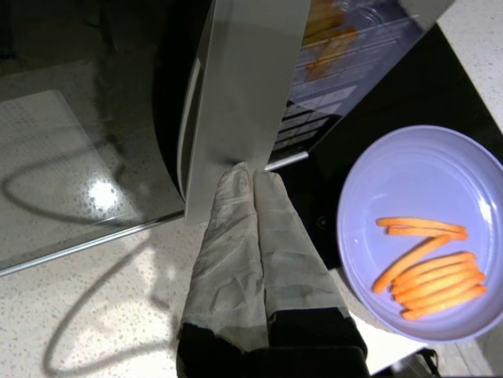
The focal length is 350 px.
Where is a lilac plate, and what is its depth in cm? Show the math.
Location: (426, 174)
Edges: (432, 126), (432, 341)
Size in the image = 341 - 126 = 215 px
True size ≈ 19.9 cm
Distance from the camera = focal length · true size / size in the image = 350 · 19.9 / 215 = 32.4 cm
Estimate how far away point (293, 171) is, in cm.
34.7
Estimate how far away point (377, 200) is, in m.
0.339
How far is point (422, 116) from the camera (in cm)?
38.5
